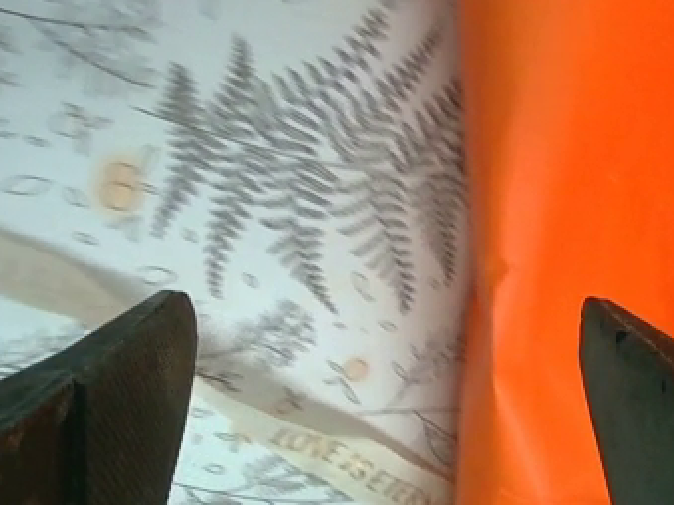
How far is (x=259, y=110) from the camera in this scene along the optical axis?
0.228m

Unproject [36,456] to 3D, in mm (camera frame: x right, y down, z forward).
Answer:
(-33, 22, 87)

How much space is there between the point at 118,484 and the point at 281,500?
0.181 meters

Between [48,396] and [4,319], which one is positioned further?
[4,319]

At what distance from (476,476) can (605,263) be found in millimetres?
88

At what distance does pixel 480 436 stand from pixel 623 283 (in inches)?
2.86

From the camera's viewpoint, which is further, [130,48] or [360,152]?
[360,152]

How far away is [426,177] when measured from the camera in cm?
26.5

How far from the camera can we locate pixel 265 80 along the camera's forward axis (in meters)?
0.226

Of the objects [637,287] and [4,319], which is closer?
[4,319]

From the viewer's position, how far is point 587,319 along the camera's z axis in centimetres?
14.0

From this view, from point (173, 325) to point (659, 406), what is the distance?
0.264 ft

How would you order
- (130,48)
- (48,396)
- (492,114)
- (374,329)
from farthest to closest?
1. (374,329)
2. (492,114)
3. (130,48)
4. (48,396)

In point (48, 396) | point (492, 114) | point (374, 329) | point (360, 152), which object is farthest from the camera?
point (374, 329)

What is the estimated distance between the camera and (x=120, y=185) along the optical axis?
0.217 meters

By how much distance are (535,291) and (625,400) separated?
5.15 inches

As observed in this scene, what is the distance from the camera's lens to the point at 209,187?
22.9 centimetres

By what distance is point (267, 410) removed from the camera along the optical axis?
267 mm

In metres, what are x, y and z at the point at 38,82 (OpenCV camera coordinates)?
(-0.075, -0.043, 0.198)

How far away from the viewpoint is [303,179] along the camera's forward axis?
24.3 cm

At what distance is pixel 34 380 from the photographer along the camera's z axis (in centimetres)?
10.3

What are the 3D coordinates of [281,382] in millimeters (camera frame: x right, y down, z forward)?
(-18, 43, 266)
